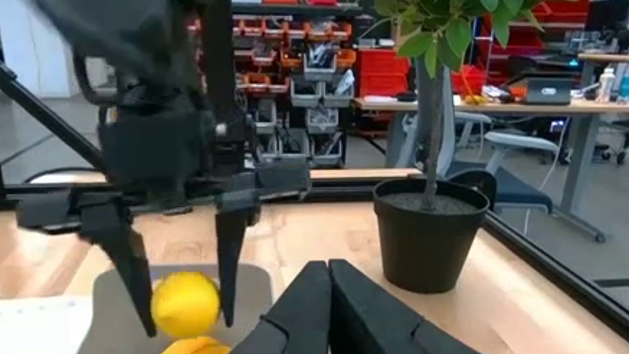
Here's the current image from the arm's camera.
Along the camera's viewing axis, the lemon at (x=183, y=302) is 27 centimeters out.
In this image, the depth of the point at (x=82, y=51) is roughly 22 centimeters.
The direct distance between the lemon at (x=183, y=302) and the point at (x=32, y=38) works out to 546 centimeters.
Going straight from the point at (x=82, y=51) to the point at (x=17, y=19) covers 550 centimeters.
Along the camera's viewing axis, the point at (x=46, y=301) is 42 centimeters out.
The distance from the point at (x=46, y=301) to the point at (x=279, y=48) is 216 centimeters.
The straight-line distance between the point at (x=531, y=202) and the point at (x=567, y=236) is 124 centimeters.
